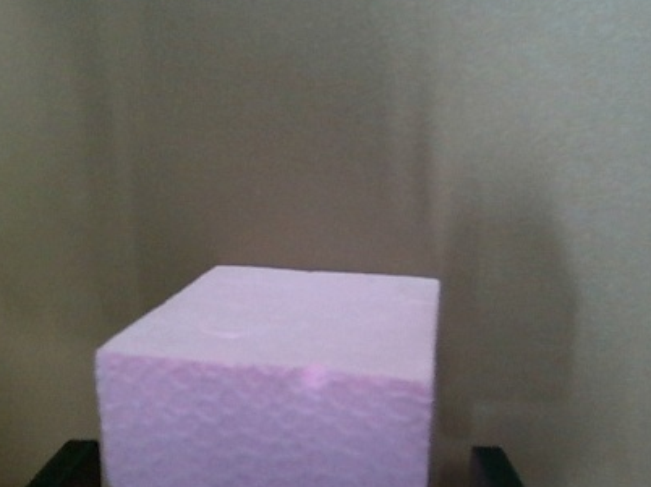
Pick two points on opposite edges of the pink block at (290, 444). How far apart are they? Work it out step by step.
Real size ≈ 5.8 cm
Edge pixels: (104, 444), (428, 444)
Size in pixels = 428 − 104 = 324 px
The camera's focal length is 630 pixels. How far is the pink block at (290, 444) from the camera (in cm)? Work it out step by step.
Depth = focal length × real size / size in pixels = 630 × 5.8 / 324 = 11.3 cm
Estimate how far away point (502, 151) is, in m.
0.151
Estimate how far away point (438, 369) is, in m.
0.166
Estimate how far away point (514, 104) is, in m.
0.148
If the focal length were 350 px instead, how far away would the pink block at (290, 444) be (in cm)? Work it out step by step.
Depth = focal length × real size / size in pixels = 350 × 5.8 / 324 = 6.3 cm
